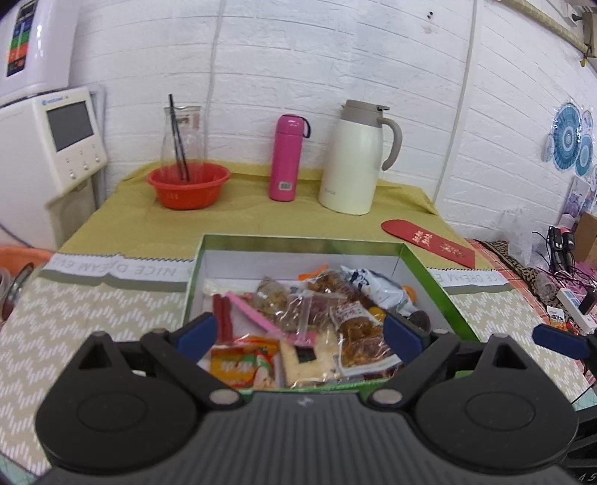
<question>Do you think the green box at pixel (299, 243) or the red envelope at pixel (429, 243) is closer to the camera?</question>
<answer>The closer one is the green box.</answer>
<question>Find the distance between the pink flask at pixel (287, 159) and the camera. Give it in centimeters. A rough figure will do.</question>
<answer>About 59 centimeters from the camera.</answer>
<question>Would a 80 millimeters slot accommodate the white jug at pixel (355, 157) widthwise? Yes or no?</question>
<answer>No</answer>
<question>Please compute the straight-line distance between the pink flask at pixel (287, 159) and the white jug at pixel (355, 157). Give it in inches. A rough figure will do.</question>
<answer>It comes to 6 inches.</answer>
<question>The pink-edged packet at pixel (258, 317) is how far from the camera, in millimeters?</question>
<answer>It's roughly 277 millimeters from the lens.</answer>
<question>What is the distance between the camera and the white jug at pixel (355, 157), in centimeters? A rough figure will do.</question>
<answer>The white jug at pixel (355, 157) sits about 57 centimeters away.</answer>
